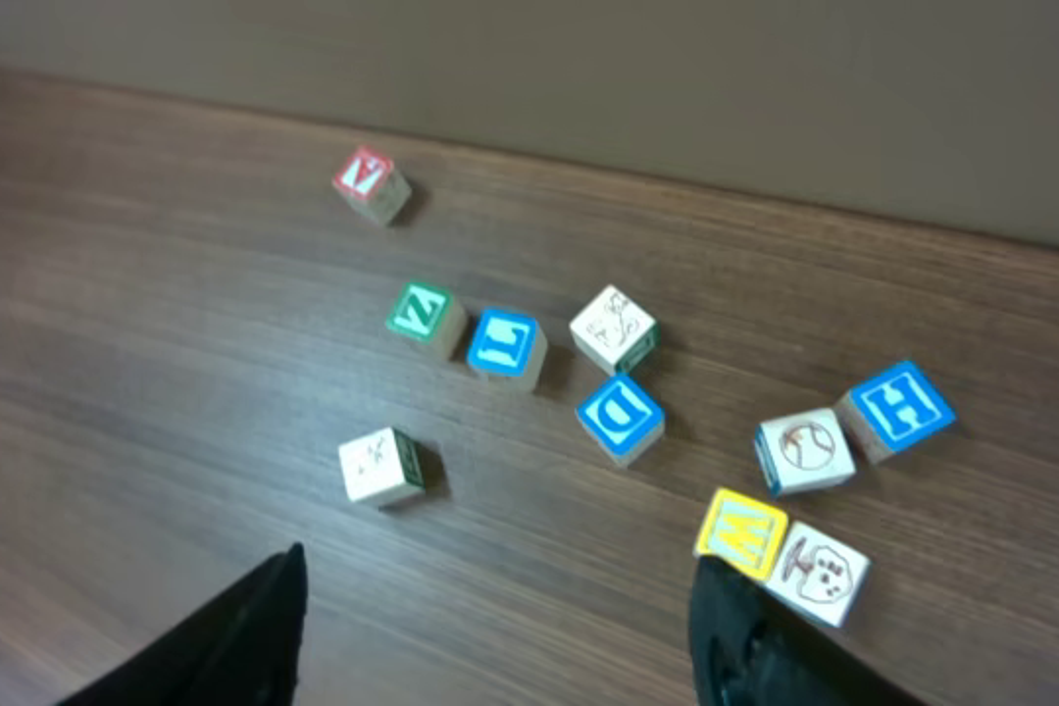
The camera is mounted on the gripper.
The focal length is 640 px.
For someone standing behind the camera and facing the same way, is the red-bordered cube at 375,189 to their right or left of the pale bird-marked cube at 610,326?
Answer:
left
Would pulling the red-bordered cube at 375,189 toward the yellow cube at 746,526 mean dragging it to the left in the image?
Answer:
no
